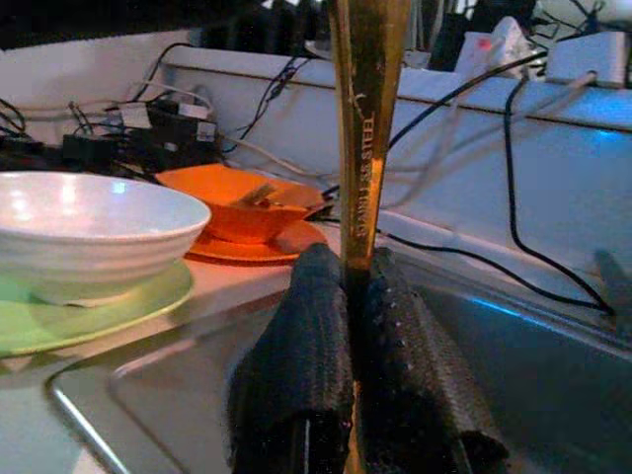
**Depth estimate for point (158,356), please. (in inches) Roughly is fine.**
Approx. 9 in.

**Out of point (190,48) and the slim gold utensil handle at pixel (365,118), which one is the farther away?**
Point (190,48).

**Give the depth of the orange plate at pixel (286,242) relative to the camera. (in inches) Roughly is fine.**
Approx. 18 in.

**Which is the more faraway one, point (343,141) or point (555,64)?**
Point (555,64).

